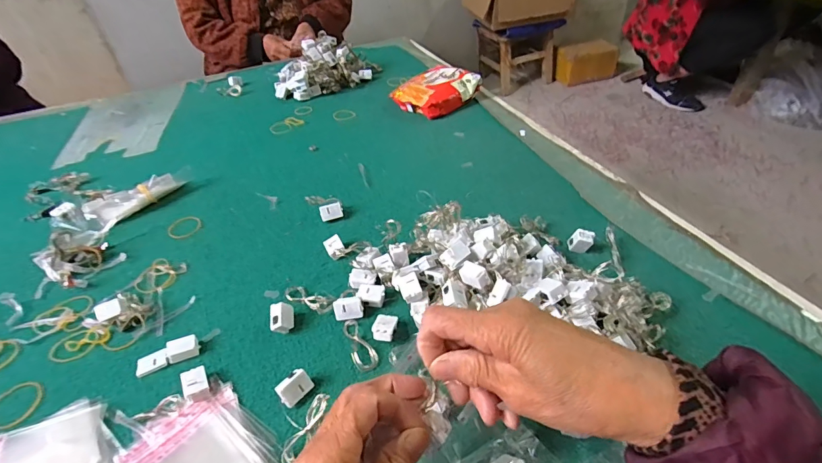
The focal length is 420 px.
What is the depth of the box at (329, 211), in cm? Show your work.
Edges: (319, 215), (343, 208)
Real size: about 3.1 cm
Size in the image = sqrt((343 - 319)^2 + (215 - 208)^2) = 25 px
Depth = focal length * real size / size in the image = 420 * 3.1 / 25 = 52.1 cm
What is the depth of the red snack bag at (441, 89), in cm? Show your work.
Edges: (402, 109), (476, 72)
Real size: about 15.5 cm
Size in the image = sqrt((476 - 402)^2 + (109 - 72)^2) = 83 px
Depth = focal length * real size / size in the image = 420 * 15.5 / 83 = 78.4 cm
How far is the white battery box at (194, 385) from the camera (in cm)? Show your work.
Edges: (190, 369), (198, 400)
Real size: about 2.8 cm
Size in the image = sqrt((198 - 190)^2 + (400 - 369)^2) = 32 px
Depth = focal length * real size / size in the image = 420 * 2.8 / 32 = 36.8 cm
